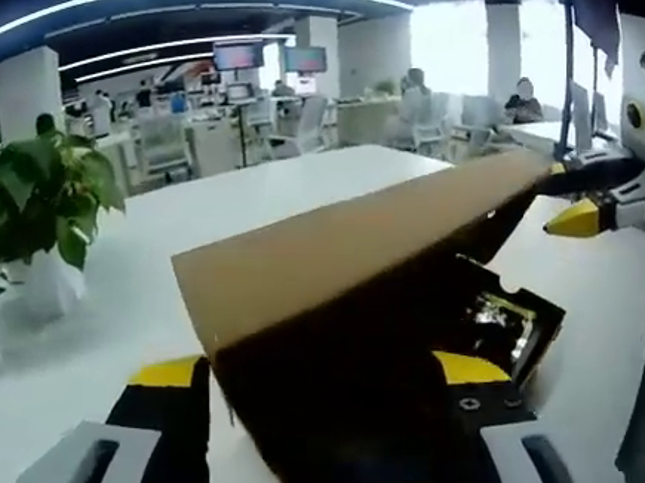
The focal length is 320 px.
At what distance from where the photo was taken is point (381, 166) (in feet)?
3.339

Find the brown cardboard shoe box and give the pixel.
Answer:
(356,445)

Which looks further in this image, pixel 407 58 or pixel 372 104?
pixel 407 58

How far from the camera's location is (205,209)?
755 mm

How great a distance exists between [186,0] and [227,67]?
219.2cm

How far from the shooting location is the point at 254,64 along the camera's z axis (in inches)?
116.51

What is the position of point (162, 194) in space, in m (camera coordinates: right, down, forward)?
(-0.505, -0.141, 0.888)

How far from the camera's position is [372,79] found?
18.675 ft

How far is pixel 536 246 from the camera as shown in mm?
516

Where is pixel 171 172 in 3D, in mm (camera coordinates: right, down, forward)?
(-1512, -668, 2813)

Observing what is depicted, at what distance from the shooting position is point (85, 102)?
4220mm

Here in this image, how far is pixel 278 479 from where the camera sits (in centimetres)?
21.2

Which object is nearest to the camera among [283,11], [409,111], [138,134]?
[138,134]

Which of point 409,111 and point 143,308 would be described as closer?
point 143,308

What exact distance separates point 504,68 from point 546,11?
1294mm

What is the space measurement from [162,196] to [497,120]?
4.312 metres

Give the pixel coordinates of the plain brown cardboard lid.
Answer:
[341, 243]

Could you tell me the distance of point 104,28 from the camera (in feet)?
10.734

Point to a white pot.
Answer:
(51, 288)

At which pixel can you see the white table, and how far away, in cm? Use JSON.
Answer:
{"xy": [132, 268], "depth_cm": 51.5}

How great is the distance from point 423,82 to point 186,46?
5.104 metres
